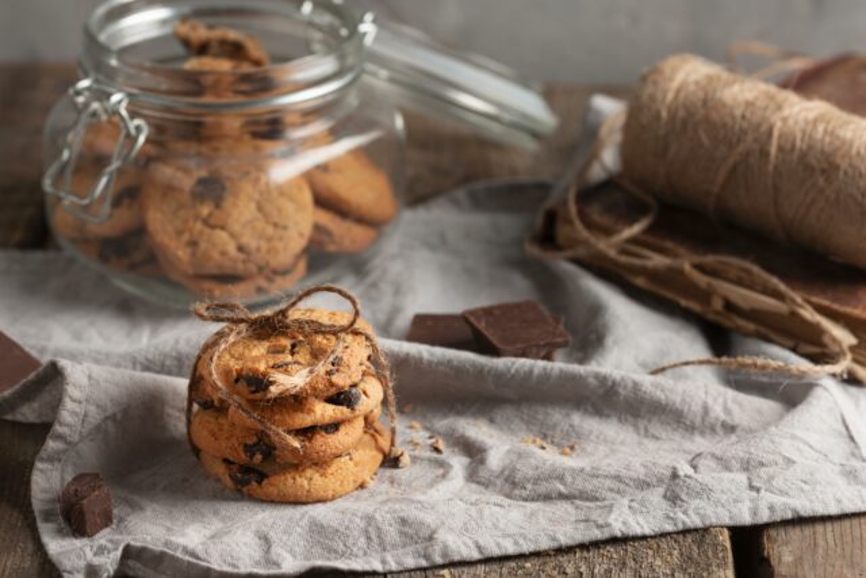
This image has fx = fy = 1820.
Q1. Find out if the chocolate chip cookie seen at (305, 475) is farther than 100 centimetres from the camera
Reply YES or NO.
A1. NO

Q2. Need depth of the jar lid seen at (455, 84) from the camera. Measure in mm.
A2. 854 millimetres

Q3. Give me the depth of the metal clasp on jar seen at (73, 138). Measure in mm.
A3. 754 millimetres

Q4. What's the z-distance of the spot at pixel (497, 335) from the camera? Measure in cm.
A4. 71.6 centimetres

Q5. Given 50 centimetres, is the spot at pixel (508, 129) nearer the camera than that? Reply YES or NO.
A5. NO

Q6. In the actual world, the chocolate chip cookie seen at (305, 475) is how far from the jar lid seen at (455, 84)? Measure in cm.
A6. 27.1 centimetres

